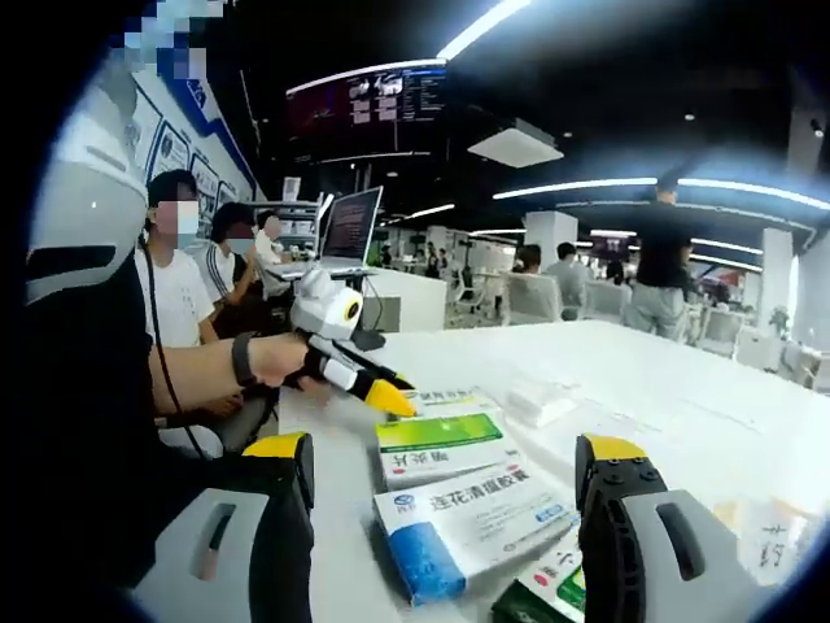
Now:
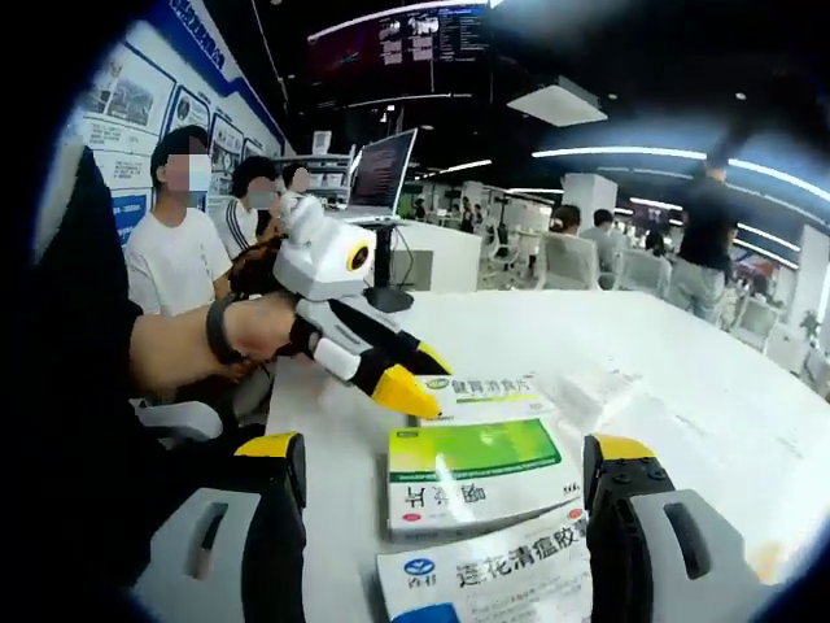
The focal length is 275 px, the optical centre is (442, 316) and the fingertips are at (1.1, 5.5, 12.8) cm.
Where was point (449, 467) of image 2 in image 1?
[422, 442]
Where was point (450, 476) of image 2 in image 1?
[423, 447]
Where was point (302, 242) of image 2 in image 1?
[314, 296]
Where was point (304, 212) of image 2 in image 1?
[315, 276]
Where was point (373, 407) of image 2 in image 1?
[363, 412]
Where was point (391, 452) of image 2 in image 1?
[379, 436]
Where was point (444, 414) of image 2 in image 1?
[417, 412]
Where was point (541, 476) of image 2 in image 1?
[487, 446]
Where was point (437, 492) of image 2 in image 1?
[415, 457]
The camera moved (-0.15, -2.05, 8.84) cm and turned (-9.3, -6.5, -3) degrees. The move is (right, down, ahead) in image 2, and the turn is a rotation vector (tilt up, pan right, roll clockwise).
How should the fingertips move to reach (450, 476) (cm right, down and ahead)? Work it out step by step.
Same point in image 1: (423, 447)
Lens distortion: too large to triangulate
Depth: about 14.4 cm
Right of the camera: about 0.5 cm
Down from the camera: about 9.5 cm
Offset = (right, down, depth) - fingertips = (0.5, 9.5, 14.4) - (1.1, 5.5, 12.8) = (-0.6, 4.0, 1.6) cm
Is that point where the fingertips would close? no
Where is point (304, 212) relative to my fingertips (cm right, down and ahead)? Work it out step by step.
Same point in image 1: (315, 276)
Lens distortion: too large to triangulate
Depth: about 18.3 cm
Right of the camera: about -10.8 cm
Down from the camera: about -8.1 cm
Offset = (right, down, depth) - fingertips = (-10.8, -8.1, 18.3) - (1.1, 5.5, 12.8) = (-11.9, -13.6, 5.5) cm
Is that point where the fingertips would close? no
